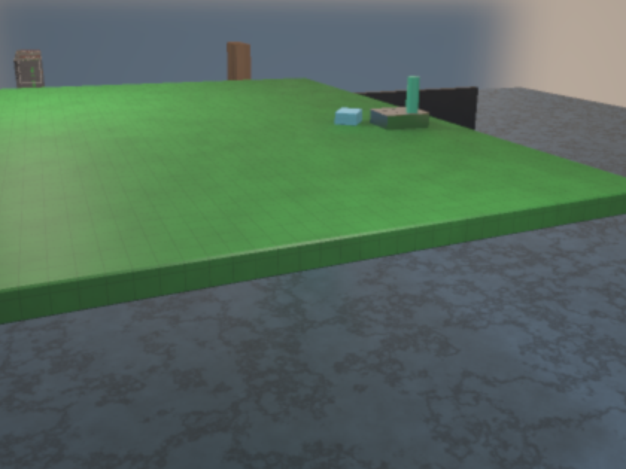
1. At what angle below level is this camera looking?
22 degrees
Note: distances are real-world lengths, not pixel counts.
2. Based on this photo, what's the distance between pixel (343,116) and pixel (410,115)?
12.1 cm
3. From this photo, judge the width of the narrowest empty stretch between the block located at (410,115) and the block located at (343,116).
1.8 cm
